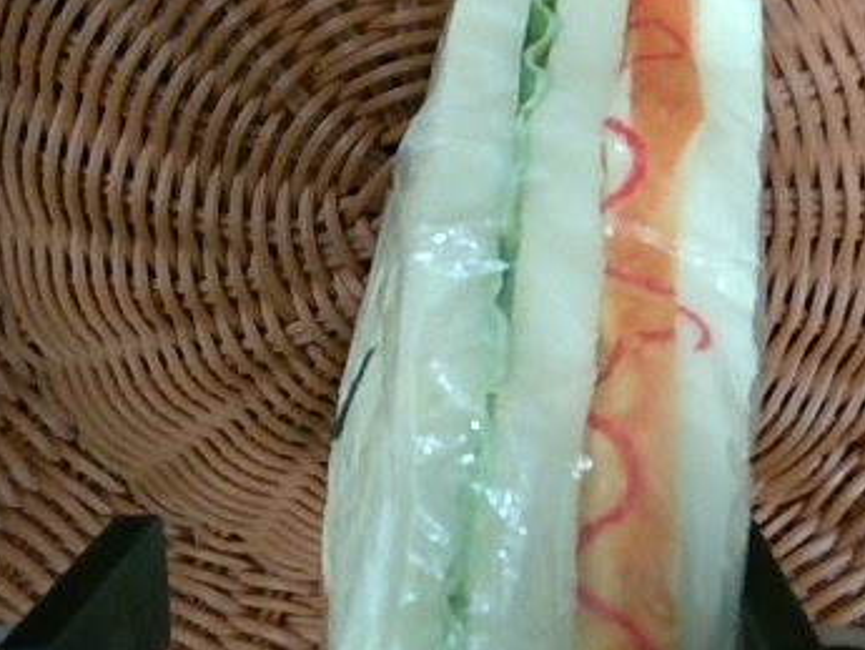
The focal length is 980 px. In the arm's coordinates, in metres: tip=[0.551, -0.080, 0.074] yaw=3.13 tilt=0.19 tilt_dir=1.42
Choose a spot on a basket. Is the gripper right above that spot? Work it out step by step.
Basket: at (6, 114)
Spot straight below the gripper: (443, 538)
Offset right in the image ≈ -0.095 m
Offset up in the image ≈ 0.059 m
Image right, in the arm's axes = (cos(yaw), sin(yaw)) = (cos(3.13), sin(3.13)) = (-1.000, 0.012)
Image up, in the arm's axes = (-sin(yaw), cos(yaw)) = (-0.012, -1.000)
Move = offset right × image right + offset up × image up = -0.095 × (-1.000, 0.012) + 0.059 × (-0.012, -1.000) = (0.094, -0.060) m
Target = tip + move = (0.551, -0.080) + (0.094, -0.060) = (0.645, -0.140) m
Length of the move = √(0.094² + (-0.060)²) = 0.112 m
Lined up (within 0.02 m)? 0.112 ≥ 0.02, so no
